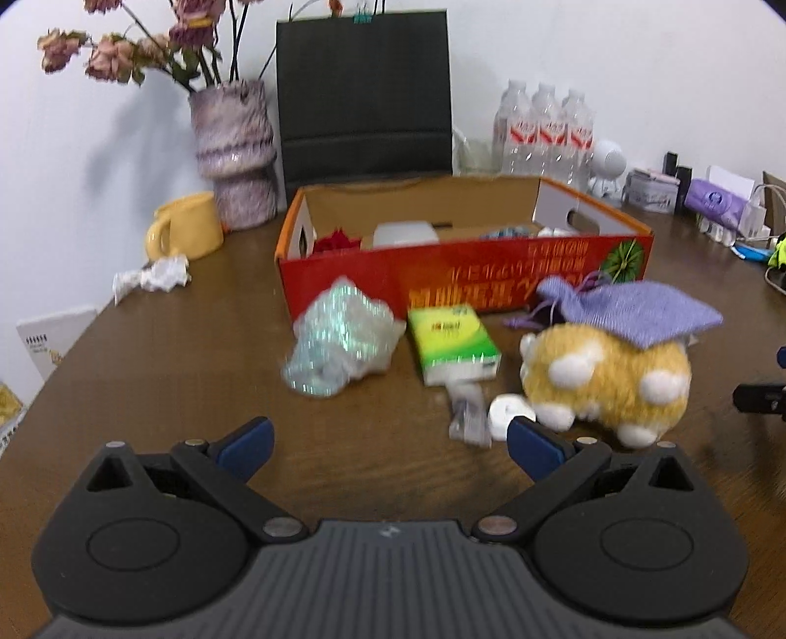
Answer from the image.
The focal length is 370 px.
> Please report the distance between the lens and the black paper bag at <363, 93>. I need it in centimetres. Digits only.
45
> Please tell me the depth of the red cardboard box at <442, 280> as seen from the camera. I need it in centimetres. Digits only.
26
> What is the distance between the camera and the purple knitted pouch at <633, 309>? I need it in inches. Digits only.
7
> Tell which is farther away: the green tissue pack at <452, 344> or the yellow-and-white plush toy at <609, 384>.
green tissue pack
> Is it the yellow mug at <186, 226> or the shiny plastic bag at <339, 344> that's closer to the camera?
shiny plastic bag
